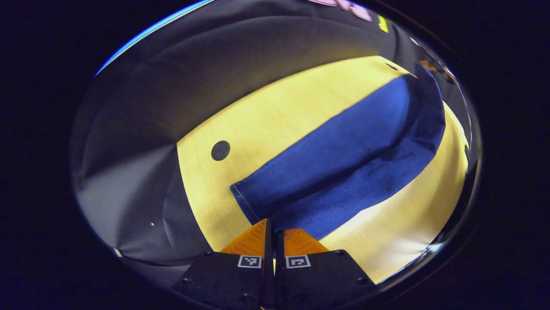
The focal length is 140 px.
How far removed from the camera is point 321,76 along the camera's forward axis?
0.346 m

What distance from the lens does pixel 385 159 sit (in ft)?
0.660

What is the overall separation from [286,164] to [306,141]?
0.215ft

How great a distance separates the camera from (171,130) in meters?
0.279

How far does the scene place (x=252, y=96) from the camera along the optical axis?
0.357m

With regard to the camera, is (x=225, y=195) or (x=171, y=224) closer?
(x=225, y=195)

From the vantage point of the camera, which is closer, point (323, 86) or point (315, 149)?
point (315, 149)

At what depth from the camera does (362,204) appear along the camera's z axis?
185mm

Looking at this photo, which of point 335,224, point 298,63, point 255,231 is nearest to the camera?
point 255,231

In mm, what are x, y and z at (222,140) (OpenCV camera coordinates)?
(-127, -47, 316)

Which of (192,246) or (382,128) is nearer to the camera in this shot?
(382,128)

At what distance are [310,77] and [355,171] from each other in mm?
343

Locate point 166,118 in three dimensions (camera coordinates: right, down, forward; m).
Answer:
(-0.242, -0.100, 0.228)

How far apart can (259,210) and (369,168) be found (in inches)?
8.56

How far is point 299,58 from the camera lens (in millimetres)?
283

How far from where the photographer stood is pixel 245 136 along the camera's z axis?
305 mm

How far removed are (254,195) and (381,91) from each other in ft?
1.583

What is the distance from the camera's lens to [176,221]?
1.123 feet

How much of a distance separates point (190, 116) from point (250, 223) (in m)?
0.312

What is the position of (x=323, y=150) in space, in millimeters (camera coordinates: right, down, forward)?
(92, -14, 247)

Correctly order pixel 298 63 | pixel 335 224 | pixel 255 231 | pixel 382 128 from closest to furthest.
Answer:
pixel 255 231 < pixel 335 224 < pixel 382 128 < pixel 298 63

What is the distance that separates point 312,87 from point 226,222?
1.419ft

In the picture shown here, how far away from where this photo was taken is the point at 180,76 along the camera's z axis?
156 mm
